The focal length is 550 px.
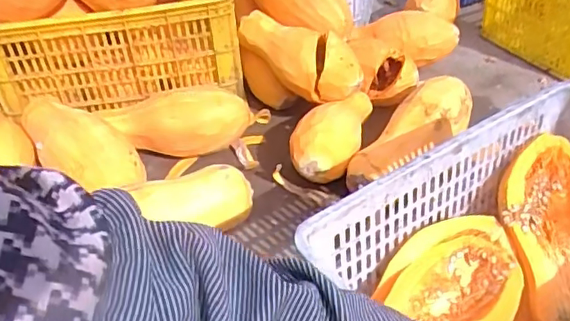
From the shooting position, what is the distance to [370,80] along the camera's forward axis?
1.223m

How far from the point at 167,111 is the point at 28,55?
0.984 ft

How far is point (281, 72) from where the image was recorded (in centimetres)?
115.2

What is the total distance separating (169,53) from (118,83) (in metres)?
0.128

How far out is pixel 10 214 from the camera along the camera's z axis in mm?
182

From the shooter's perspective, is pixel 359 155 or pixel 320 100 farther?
pixel 320 100

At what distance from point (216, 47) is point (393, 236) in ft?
2.001

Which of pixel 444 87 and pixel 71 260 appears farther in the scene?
pixel 444 87

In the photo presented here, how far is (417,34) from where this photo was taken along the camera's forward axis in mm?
1307

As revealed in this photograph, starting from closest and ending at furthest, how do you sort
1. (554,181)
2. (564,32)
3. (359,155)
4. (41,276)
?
(41,276) < (554,181) < (359,155) < (564,32)

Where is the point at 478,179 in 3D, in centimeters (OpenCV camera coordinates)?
(28.7, 2.8, 81.4)

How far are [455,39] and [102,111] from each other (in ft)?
2.734

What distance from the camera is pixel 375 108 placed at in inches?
49.17

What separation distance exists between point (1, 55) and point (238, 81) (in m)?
0.482

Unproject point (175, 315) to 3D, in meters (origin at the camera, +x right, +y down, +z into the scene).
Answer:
(-0.040, 0.057, 0.204)

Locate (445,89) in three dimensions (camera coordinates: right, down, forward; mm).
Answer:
(316, -140, 1071)

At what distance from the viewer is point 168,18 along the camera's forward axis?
1079mm

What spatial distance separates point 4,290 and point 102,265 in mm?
34

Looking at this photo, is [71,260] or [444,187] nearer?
[71,260]

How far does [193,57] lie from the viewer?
1.158m

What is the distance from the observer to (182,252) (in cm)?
22.3

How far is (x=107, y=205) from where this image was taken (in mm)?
218

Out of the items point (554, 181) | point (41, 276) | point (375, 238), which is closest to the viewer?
point (41, 276)
